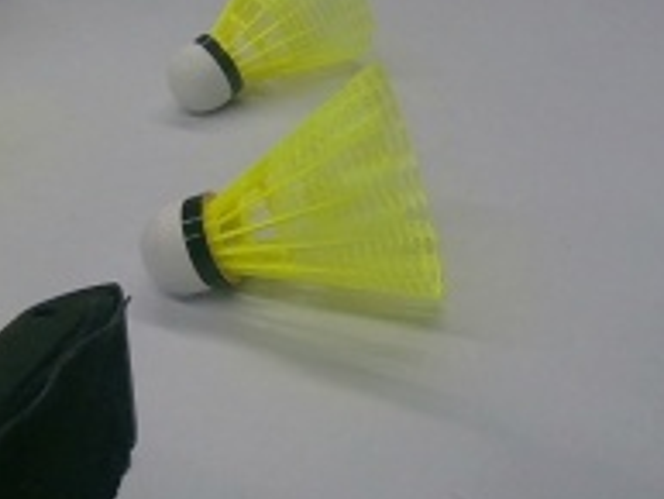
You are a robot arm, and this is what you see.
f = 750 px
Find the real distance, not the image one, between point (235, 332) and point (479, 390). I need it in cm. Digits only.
7

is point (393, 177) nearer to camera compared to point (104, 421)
No.

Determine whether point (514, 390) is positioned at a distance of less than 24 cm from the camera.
Yes.

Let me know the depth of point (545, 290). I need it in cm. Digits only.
21

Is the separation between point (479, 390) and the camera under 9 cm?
No.

